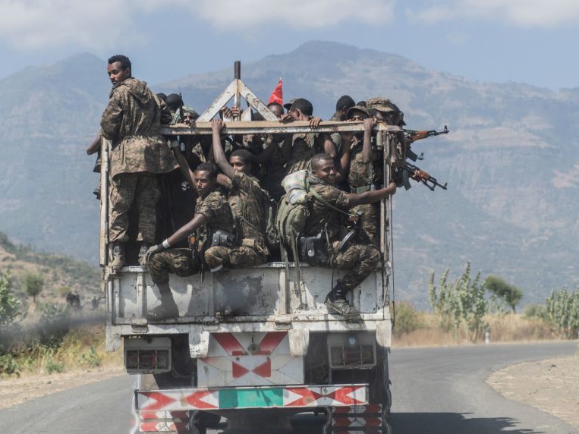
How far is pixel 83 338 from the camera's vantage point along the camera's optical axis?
24.5 meters

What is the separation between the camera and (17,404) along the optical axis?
1447 centimetres

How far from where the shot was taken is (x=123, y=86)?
925 cm

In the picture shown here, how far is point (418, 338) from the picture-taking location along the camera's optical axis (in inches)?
1433

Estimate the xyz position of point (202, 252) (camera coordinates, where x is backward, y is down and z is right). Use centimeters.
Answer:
(-890, 29, -72)

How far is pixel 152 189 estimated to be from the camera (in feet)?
30.3

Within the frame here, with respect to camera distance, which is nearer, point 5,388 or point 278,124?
point 278,124

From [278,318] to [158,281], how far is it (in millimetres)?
1027

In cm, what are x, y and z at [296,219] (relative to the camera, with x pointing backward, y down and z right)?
(-891, 2, 6)

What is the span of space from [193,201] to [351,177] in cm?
153

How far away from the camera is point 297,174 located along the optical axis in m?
9.16

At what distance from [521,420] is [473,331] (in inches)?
1034

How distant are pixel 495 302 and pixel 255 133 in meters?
40.0

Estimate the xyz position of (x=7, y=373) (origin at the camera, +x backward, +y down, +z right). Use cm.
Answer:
(-1919, 282, -507)

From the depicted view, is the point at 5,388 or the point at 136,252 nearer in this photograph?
the point at 136,252

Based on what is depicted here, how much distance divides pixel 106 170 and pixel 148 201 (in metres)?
0.46

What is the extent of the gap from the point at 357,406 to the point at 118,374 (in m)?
11.8

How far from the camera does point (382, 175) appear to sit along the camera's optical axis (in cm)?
971

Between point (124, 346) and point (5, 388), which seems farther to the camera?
point (5, 388)

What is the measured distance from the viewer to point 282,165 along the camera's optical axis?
1014 centimetres

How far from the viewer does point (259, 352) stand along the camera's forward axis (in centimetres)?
897
